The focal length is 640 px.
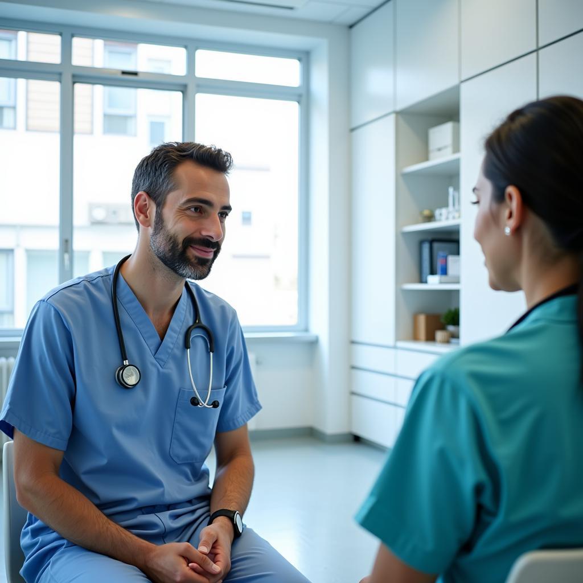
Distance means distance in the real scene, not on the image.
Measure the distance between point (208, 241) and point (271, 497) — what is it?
2.12 metres

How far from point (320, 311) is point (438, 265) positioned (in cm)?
106

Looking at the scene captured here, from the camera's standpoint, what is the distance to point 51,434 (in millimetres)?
1302

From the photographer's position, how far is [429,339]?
4062 millimetres

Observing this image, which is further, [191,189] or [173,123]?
[173,123]

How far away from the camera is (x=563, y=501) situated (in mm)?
695

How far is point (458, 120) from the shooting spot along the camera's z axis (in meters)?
4.17

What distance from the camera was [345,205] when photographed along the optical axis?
4.66m

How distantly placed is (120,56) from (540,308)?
4.35 meters

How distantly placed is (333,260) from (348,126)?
996mm

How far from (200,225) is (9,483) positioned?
2.34 ft

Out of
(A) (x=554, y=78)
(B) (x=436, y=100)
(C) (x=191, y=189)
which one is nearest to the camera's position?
(C) (x=191, y=189)

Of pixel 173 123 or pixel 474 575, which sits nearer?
pixel 474 575

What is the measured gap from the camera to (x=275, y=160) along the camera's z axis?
4.95 meters

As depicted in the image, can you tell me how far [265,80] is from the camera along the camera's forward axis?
4.86 meters

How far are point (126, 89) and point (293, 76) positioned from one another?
1.27 meters

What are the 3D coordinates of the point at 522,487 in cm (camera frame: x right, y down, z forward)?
(25, 21, 69)

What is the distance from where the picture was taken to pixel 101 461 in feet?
4.42

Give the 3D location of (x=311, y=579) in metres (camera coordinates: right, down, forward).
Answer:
(0.07, 1.08, 2.40)

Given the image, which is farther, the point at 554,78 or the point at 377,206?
the point at 377,206

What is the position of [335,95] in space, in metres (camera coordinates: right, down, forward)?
(0.32, -1.42, 4.63)

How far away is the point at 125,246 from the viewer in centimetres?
454

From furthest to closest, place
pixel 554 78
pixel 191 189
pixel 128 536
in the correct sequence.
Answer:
pixel 554 78
pixel 191 189
pixel 128 536
